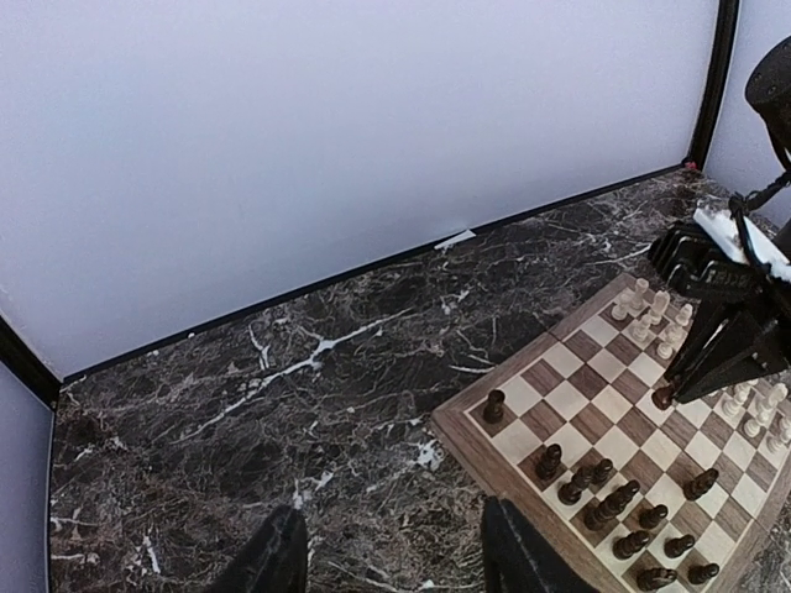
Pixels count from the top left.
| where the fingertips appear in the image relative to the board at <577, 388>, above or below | below |
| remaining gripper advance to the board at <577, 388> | 22 cm |
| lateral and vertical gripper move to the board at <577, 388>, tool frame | right: 17 cm, then down: 12 cm |
